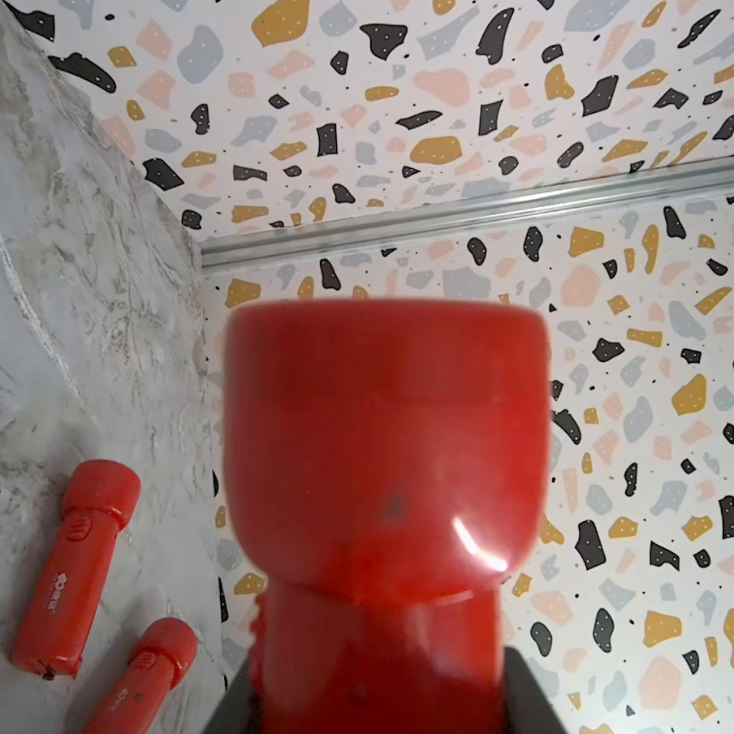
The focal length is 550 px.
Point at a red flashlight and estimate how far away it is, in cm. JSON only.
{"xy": [104, 485], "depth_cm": 36.4}
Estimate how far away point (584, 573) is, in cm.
72.0
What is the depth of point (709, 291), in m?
0.78
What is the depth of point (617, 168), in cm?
75.9
